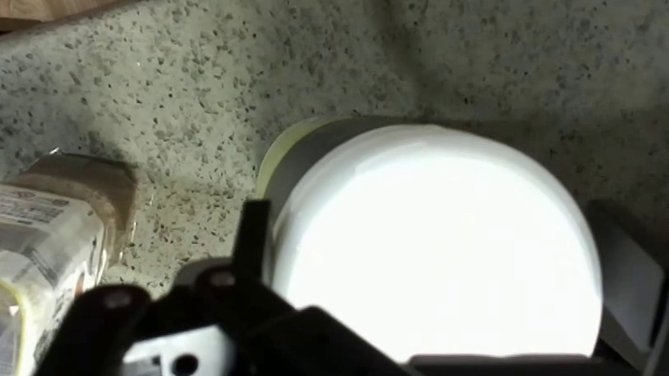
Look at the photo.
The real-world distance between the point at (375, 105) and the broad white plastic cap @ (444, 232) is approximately 20cm.
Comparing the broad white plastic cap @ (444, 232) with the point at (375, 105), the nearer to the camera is the broad white plastic cap @ (444, 232).
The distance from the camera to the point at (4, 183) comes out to 27cm.
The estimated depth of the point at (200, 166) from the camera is 35cm.
